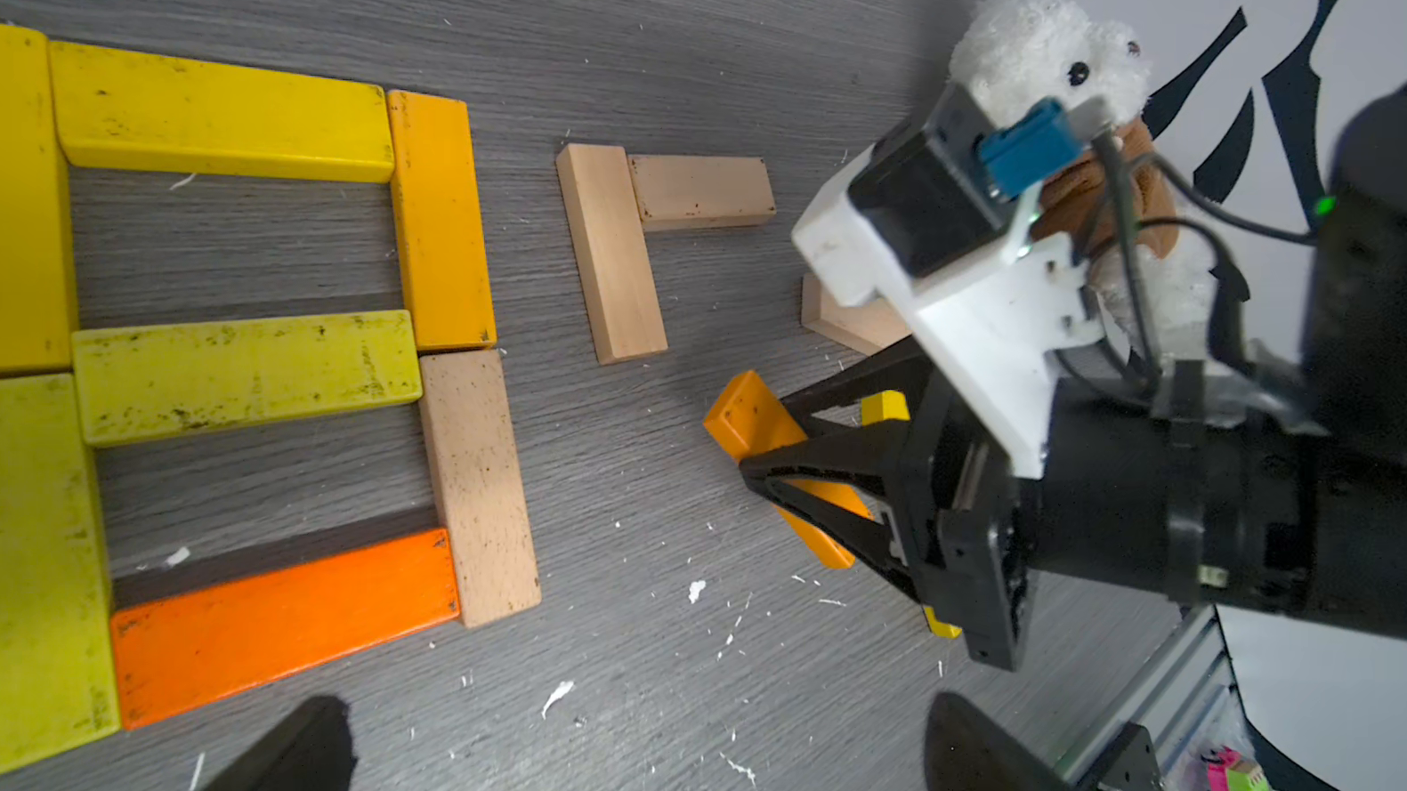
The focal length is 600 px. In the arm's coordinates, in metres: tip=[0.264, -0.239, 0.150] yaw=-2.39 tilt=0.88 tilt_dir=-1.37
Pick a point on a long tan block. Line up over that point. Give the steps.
Long tan block: pixel (620, 298)
Where the gripper would land: (413, 639)
Gap right in the picture: about 0.072 m
Gap up in the picture: about 0.127 m
Picture right, in the arm's axes = (cos(yaw), sin(yaw)) = (cos(-2.39), sin(-2.39)) = (-0.731, -0.683)
Picture up, in the arm's axes = (-sin(yaw), cos(yaw)) = (0.683, -0.731)
Move = gap right * picture right + gap up * picture up = 0.072 * (-0.731, -0.683) + 0.127 * (0.683, -0.731) = (0.034, -0.142) m
Target = tip + move = (0.264, -0.239) + (0.034, -0.142) = (0.298, -0.381) m
Distance to move = sqrt(0.034^2 + (-0.142)^2) = 0.146 m
Lined up before the move (within 0.02 m)? 0.146 >= 0.02, so no
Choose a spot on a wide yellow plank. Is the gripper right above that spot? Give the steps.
Wide yellow plank: pixel (10, 472)
Where the gripper would land: (413, 639)
Gap right in the picture: about -0.107 m
Gap up in the picture: about 0.047 m
Picture right, in the arm's axes = (cos(yaw), sin(yaw)) = (cos(-2.39), sin(-2.39)) = (-0.731, -0.683)
Picture up, in the arm's axes = (-sin(yaw), cos(yaw)) = (0.683, -0.731)
Move = gap right * picture right + gap up * picture up = -0.107 * (-0.731, -0.683) + 0.047 * (0.683, -0.731) = (0.110, 0.039) m
Target = tip + move = (0.264, -0.239) + (0.110, 0.039) = (0.374, -0.200) m
Distance to move = sqrt(0.110^2 + 0.039^2) = 0.117 m
Lined up (within 0.02 m)? 0.117 >= 0.02, so no
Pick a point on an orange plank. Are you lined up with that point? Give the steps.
Orange plank: pixel (223, 640)
Where the gripper would land: (413, 639)
Gap right in the picture: about -0.056 m
Gap up in the picture: about 0.006 m
Picture right, in the arm's axes = (cos(yaw), sin(yaw)) = (cos(-2.39), sin(-2.39)) = (-0.731, -0.683)
Picture up, in the arm's axes = (-sin(yaw), cos(yaw)) = (0.683, -0.731)
Move = gap right * picture right + gap up * picture up = -0.056 * (-0.731, -0.683) + 0.006 * (0.683, -0.731) = (0.045, 0.034) m
Target = tip + move = (0.264, -0.239) + (0.045, 0.034) = (0.309, -0.205) m
Distance to move = sqrt(0.045^2 + 0.034^2) = 0.056 m
Lined up (within 0.02 m)? 0.056 >= 0.02, so no
